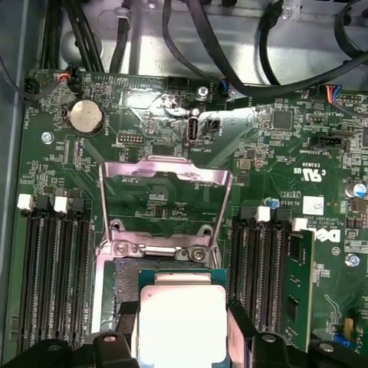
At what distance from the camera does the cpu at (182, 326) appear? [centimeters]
The camera is 14.4 cm from the cpu at (182, 326).
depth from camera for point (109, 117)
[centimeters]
About 18.8 cm from the camera.
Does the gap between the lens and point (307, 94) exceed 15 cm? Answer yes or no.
yes
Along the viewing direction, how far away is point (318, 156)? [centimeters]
Estimated at 19.8 cm.
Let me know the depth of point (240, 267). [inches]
Maybe 7.3 in.
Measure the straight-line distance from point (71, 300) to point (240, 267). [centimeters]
10.4 cm
